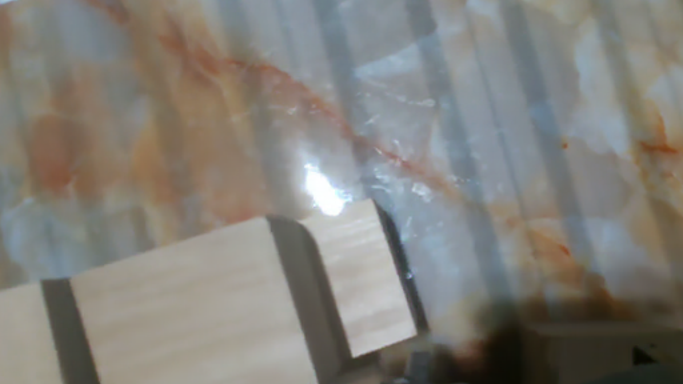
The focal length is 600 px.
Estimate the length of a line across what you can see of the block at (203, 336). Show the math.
Actual span ≈ 10.7 cm
Endpoints: (98, 370), (398, 274)
Span in pixels = √((398 - 98)² + (370 - 274)²) = 315 px
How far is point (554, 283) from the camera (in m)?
0.299
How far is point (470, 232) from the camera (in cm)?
29.9
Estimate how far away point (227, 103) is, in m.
0.299
